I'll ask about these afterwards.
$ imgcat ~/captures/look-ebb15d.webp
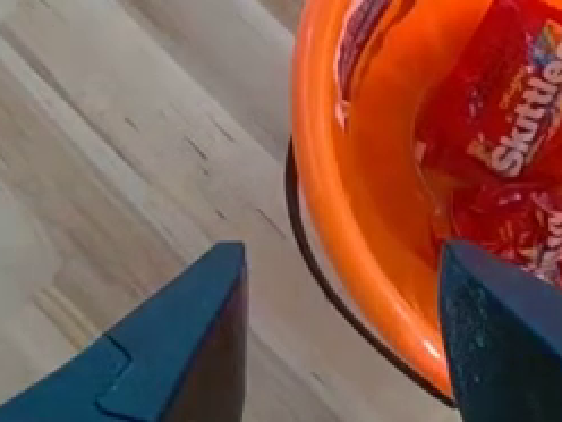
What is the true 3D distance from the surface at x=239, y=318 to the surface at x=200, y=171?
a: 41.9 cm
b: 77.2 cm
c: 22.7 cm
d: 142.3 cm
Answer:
c
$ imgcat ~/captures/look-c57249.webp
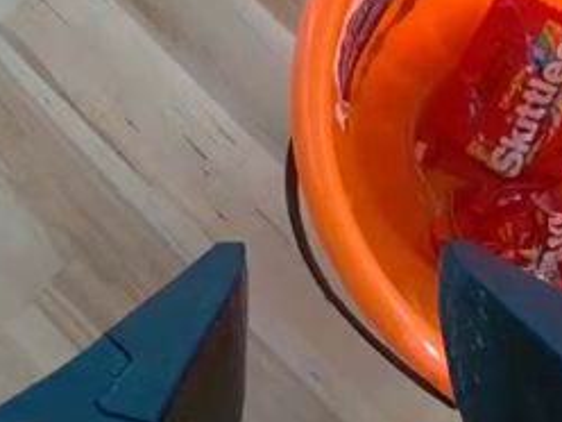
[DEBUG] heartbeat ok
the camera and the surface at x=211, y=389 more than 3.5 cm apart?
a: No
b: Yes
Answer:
b
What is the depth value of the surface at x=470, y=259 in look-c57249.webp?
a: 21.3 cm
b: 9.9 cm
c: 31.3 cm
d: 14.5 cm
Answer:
b
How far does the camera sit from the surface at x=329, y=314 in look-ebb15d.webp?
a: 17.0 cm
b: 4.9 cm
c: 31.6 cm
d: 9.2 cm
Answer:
c
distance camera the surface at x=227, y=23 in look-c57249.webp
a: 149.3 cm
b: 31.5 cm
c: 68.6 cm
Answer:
b
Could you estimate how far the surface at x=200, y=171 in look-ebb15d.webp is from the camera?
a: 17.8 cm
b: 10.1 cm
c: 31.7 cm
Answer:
c
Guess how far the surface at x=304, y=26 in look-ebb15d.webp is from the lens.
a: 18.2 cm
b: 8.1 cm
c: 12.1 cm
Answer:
a
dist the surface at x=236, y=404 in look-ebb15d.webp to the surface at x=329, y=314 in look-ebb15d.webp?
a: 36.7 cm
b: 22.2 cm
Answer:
b
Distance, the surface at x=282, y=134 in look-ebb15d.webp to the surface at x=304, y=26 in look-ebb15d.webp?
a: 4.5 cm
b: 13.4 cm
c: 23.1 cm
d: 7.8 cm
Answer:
b
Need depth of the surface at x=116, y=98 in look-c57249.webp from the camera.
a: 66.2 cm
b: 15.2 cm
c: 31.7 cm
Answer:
c
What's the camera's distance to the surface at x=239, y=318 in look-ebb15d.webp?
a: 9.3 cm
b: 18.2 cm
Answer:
a
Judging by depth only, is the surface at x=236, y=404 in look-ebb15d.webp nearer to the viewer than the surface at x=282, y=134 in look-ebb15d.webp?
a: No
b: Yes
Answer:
b
